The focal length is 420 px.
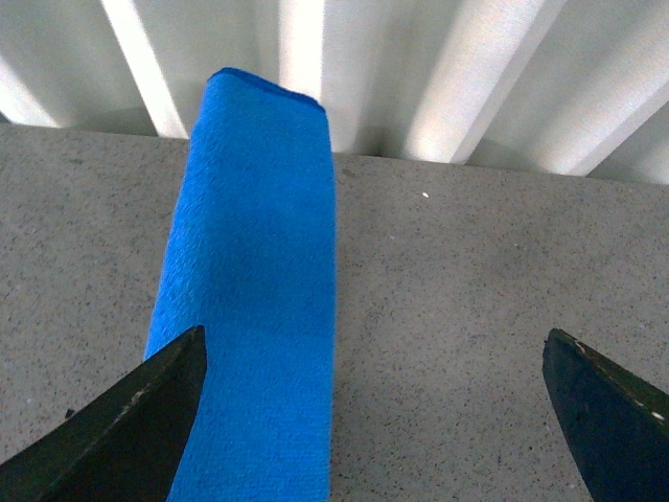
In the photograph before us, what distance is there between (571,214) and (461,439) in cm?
29.0

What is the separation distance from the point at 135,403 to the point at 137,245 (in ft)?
1.175

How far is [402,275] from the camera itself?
16.24 inches

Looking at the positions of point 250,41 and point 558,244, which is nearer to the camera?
point 250,41

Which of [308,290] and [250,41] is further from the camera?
[250,41]

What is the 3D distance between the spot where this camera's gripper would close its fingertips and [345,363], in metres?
0.274

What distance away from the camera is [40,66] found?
39.0 centimetres

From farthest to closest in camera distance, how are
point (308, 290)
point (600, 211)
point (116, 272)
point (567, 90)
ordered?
1. point (600, 211)
2. point (567, 90)
3. point (116, 272)
4. point (308, 290)

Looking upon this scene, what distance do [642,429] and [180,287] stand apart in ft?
0.683

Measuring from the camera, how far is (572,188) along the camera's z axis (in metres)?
0.494

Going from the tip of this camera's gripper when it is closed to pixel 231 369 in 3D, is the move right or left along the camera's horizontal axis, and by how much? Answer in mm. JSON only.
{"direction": "left", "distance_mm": 64}

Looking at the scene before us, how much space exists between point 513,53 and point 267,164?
8.89 inches

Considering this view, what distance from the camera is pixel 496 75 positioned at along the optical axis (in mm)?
362

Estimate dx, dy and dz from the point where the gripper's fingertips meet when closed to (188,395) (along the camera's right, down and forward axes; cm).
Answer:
(-4.1, 0.9, -1.1)

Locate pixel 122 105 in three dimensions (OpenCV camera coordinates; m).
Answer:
(-0.238, -0.172, 0.467)

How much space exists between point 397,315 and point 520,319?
0.402ft

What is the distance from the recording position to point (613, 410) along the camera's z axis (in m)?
0.079

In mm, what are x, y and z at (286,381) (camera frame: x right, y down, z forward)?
(-27, 70, 235)

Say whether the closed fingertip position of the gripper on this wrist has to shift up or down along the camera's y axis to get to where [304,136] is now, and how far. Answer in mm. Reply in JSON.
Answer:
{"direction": "up", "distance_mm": 112}

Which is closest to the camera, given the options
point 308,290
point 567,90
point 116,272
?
point 308,290

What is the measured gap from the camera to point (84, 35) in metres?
0.390

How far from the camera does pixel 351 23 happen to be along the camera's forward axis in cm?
32.5

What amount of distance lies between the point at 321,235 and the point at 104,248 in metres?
0.233

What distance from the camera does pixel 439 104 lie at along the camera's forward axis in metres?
0.415

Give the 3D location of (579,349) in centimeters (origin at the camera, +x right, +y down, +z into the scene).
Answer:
(5.3, 2.0, 9.0)

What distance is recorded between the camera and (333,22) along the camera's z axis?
318 millimetres

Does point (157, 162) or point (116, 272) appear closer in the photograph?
point (116, 272)
